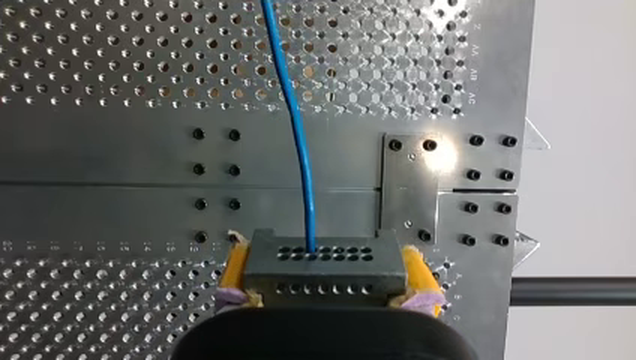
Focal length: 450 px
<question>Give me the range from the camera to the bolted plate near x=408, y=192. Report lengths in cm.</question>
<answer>approximately 39.9 cm</answer>
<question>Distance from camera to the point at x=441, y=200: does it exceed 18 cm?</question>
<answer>yes</answer>
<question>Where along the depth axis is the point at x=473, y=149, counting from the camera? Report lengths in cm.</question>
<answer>approximately 40.0 cm</answer>
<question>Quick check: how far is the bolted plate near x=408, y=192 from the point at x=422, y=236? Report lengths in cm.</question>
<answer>approximately 4.1 cm</answer>
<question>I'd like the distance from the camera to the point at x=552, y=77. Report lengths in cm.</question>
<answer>approximately 40.3 cm</answer>
